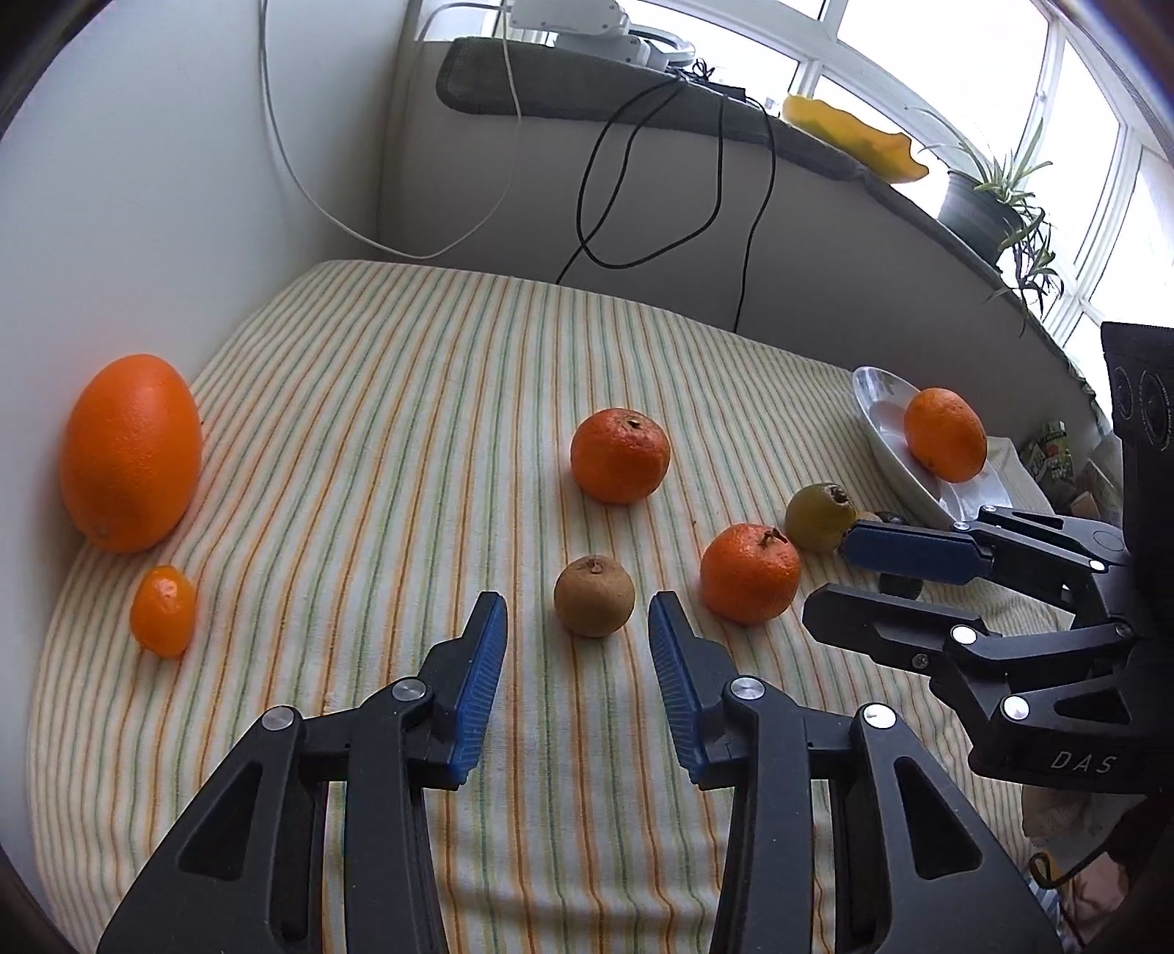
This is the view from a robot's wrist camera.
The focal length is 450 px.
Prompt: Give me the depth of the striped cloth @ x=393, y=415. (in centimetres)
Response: 18.3cm

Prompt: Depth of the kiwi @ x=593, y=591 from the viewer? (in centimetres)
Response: 12.9cm

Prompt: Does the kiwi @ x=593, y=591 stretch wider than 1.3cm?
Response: yes

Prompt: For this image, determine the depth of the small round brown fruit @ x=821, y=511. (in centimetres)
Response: 17.6cm

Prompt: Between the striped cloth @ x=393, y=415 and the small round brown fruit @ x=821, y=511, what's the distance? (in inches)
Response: 7.5in

